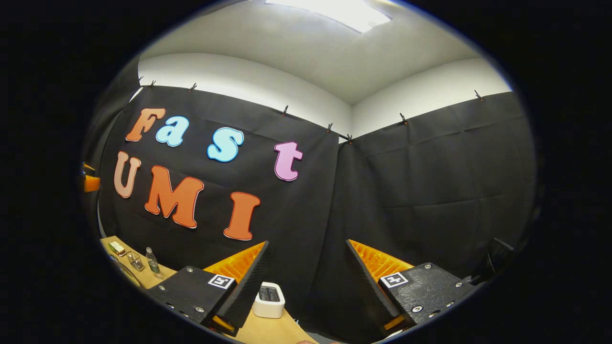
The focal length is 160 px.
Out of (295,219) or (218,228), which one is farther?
(295,219)

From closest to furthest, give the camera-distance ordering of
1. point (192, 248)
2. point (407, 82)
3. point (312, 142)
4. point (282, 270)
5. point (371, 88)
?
point (192, 248) → point (282, 270) → point (312, 142) → point (407, 82) → point (371, 88)

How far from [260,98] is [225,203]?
4.694 ft

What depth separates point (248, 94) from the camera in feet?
4.67

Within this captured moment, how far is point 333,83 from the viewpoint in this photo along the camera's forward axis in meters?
1.75

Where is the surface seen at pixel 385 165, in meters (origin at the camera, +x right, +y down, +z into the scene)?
(0.432, -0.064, 0.763)

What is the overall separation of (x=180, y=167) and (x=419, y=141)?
4.089ft

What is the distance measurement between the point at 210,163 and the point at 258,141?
315 millimetres

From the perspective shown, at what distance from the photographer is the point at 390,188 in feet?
2.24

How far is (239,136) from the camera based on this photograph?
2.596ft

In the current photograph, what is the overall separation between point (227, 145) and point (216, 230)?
0.52m

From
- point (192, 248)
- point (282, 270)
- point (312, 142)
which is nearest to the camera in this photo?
point (192, 248)

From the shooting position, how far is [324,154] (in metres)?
1.03

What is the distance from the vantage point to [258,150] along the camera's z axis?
2.710 feet

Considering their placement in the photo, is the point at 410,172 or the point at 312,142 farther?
the point at 312,142

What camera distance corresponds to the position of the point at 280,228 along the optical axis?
0.79 m

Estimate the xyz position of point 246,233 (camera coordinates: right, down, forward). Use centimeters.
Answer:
(-31.7, 34.1, 70.1)

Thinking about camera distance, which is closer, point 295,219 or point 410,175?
point 410,175

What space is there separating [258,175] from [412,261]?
34.83 inches

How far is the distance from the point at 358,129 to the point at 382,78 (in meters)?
0.89

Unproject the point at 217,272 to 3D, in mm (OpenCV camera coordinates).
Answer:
(-66, 81, 76)

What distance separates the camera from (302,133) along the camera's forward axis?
100.2 centimetres

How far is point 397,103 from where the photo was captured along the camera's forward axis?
126.8 centimetres
